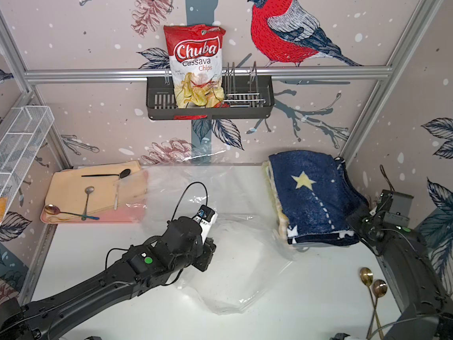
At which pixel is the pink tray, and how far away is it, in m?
(113, 191), 1.146 m
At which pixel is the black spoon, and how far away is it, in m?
(124, 173), 1.206 m
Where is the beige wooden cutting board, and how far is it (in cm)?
(115, 184), 116.7 cm
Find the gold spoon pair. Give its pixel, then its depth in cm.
(366, 275), 89.9 cm
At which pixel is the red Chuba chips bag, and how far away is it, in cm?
(195, 60), 83.2 cm
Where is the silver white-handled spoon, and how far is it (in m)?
(118, 180), 1.170 m
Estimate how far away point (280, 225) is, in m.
0.945
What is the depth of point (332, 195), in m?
0.910
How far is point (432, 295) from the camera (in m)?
0.451
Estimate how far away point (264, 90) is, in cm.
95.5
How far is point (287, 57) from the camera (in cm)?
95.2
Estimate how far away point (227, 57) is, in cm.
93.0
